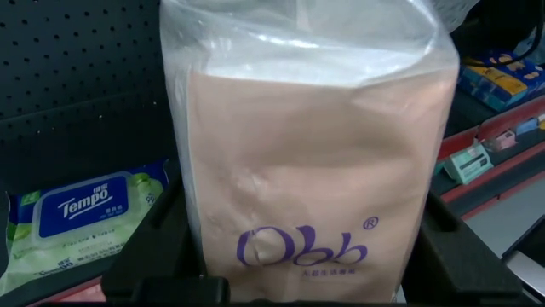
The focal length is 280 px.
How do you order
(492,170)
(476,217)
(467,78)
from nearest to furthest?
(467,78)
(492,170)
(476,217)

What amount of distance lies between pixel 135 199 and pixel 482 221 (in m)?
1.621

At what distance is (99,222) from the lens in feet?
1.082

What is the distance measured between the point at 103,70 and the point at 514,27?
0.886 meters

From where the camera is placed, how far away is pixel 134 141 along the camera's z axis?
1.514 feet

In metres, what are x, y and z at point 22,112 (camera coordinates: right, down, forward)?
(-0.376, -0.068, 0.424)

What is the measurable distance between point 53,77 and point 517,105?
0.884 meters

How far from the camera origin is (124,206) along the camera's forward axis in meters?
0.342

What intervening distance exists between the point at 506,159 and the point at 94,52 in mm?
1327

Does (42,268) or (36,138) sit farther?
(36,138)

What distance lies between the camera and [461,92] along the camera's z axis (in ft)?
2.141

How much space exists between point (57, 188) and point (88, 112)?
0.514ft

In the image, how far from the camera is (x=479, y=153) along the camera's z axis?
3.285 ft

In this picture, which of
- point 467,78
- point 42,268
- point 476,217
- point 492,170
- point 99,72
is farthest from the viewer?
point 476,217

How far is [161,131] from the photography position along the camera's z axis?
47.7cm

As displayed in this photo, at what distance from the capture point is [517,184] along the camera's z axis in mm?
1468

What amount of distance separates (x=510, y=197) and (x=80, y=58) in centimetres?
192.2

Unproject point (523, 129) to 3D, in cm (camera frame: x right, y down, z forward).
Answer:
(101.6, -11.5, 113.4)

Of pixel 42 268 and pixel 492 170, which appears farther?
pixel 492 170

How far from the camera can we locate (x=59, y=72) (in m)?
0.407

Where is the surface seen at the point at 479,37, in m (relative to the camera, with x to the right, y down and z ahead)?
(0.515, -0.297, 0.696)

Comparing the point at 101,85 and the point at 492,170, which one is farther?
the point at 492,170

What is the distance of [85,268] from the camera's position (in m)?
0.338
